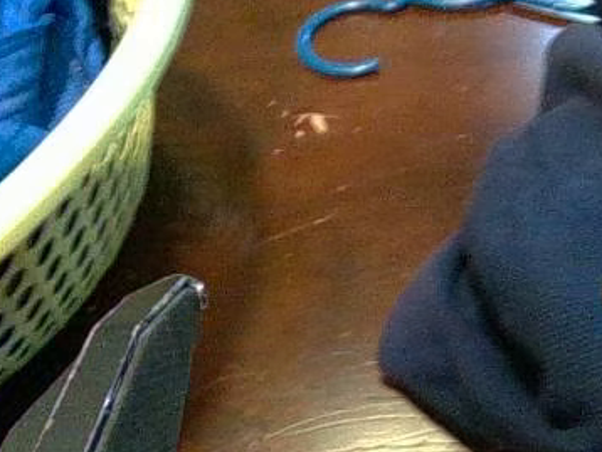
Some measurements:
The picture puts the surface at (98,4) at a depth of 29.2 cm.
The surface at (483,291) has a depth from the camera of 17.8 cm.
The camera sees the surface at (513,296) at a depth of 16.4 cm.
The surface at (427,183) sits 27.0 cm from the camera.
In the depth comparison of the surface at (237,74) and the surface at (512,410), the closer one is the surface at (512,410).
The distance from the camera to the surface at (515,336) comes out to 16.6 cm.
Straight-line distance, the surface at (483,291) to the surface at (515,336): 1.6 cm.
